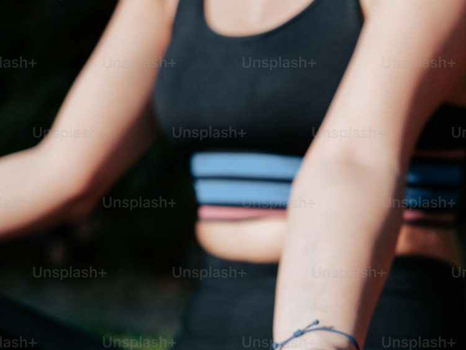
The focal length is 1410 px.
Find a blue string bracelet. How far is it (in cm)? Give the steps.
Location: (317, 329)
Edges: (272, 340), (356, 340)
Size in the image = 356 − 272 = 84 px
Actual size ≈ 6.0 cm
Depth = focal length × actual size / size in the image = 1410 × 6.0 / 84 = 100.7 cm
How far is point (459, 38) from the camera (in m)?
1.17
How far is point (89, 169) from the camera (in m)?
1.35
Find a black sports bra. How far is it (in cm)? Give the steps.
Location: (286, 95)
Edges: (169, 48), (465, 176)
Size in the image = √((465 − 169)² + (176 − 48)²) = 322 px
Actual size ≈ 28.3 cm
Depth = focal length × actual size / size in the image = 1410 × 28.3 / 322 = 123.9 cm
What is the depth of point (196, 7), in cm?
132.3
